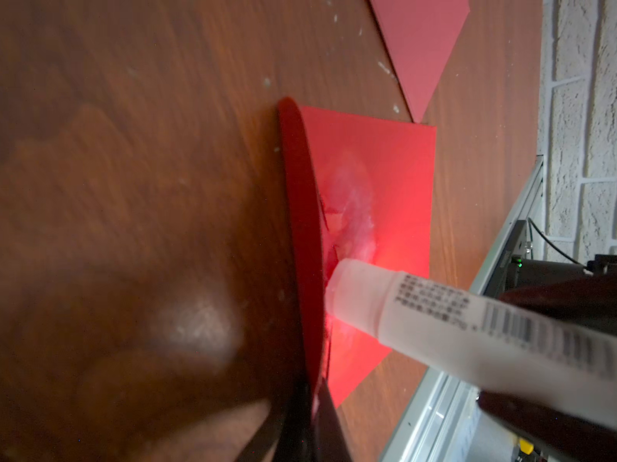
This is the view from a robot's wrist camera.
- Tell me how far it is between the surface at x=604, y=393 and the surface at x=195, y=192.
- That's roughly 104mm.
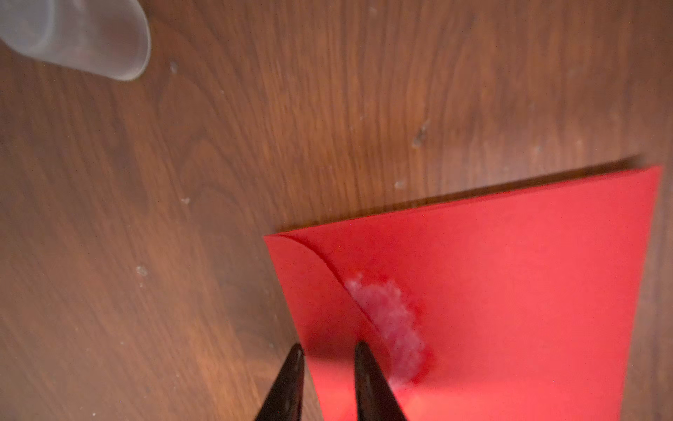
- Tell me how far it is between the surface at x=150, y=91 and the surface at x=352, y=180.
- That's roughly 74mm.
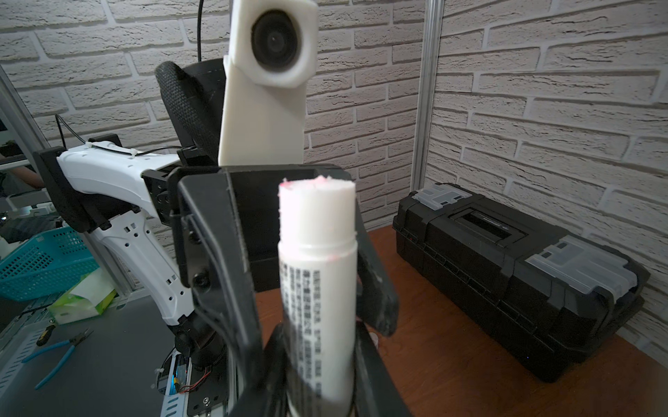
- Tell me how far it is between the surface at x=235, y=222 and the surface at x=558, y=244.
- That's roughly 588mm.
